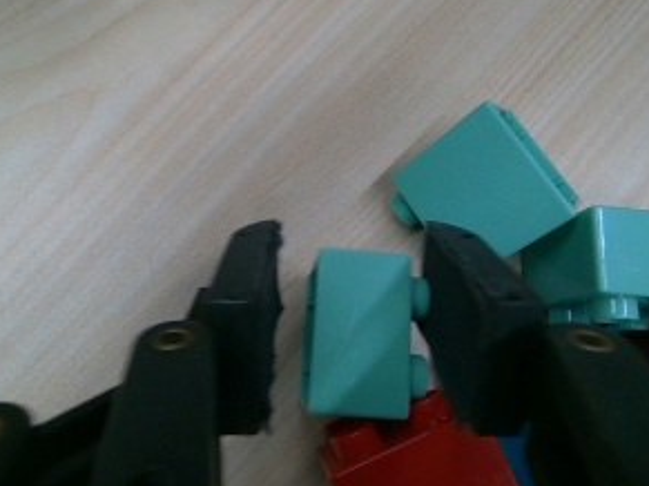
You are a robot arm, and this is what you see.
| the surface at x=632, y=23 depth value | 158 millimetres |
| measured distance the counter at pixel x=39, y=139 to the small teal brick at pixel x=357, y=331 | 105 millimetres |
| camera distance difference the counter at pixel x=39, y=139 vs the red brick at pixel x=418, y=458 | 42 millimetres |
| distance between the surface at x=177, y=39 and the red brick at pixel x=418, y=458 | 128 millimetres |
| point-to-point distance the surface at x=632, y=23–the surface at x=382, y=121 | 92 millimetres |
